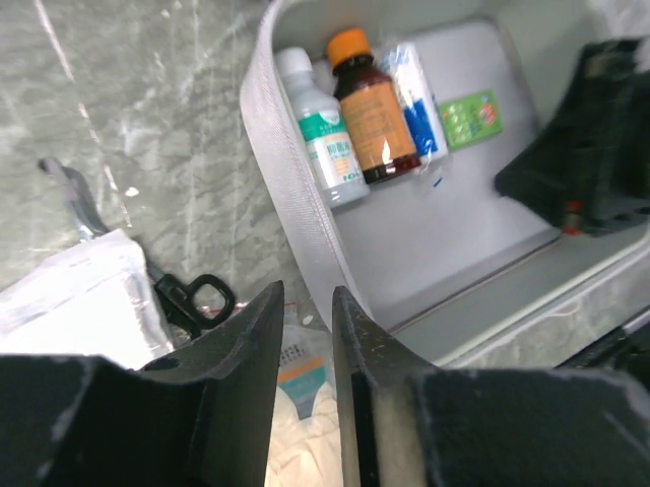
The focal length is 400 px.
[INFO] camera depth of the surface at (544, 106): 33.5 cm
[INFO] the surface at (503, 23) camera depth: 33.5 cm
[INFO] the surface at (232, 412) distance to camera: 7.2 cm
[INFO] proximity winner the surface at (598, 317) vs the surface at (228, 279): the surface at (228, 279)
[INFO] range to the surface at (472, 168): 32.2 cm
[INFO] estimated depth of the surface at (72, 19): 24.3 cm
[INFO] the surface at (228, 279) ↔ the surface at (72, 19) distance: 18.7 cm
